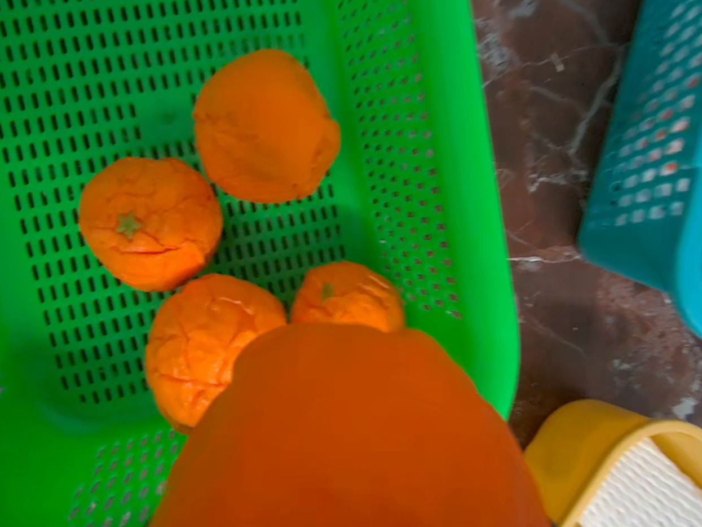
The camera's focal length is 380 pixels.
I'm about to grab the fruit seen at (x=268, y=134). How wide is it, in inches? Approx. 2.4 inches
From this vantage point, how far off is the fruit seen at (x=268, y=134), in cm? Approx. 16.0 centimeters
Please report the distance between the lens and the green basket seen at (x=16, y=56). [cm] Approx. 19.6 centimeters
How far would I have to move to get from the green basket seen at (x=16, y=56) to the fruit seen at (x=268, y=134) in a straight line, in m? Approx. 0.152 meters
